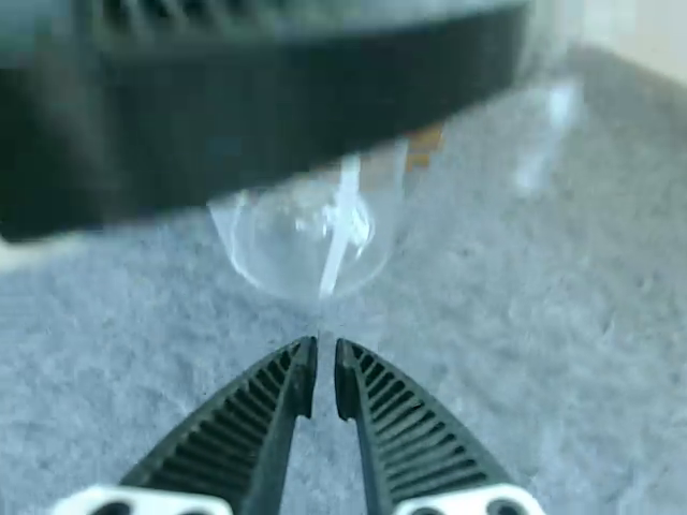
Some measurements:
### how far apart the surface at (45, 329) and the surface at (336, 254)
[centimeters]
I'd say 14 centimeters.

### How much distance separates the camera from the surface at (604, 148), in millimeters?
321 millimeters from the camera.

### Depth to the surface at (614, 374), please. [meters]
Estimated at 0.23 meters.

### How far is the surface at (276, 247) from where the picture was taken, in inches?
The depth is 10 inches.

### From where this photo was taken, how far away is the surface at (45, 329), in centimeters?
Close to 21 centimeters.

